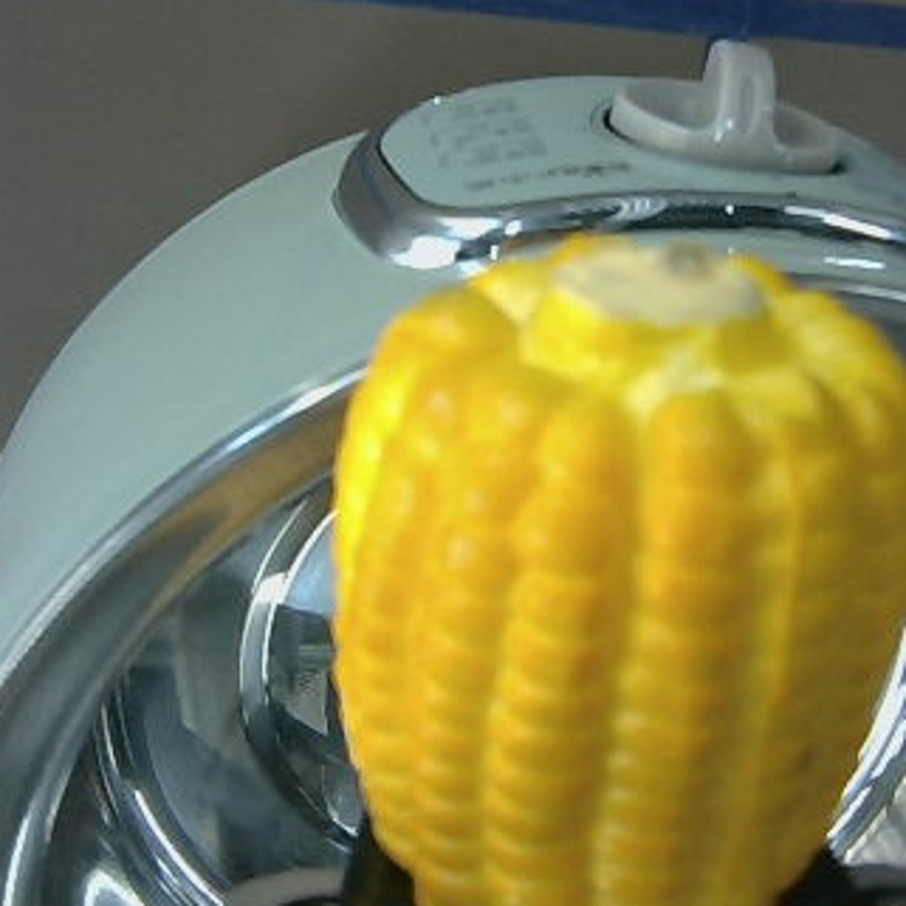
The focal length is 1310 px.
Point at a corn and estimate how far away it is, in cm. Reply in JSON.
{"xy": [630, 546], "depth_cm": 9.7}
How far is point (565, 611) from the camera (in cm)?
9.8
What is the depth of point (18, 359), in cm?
30.0
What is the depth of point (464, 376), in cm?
10.3
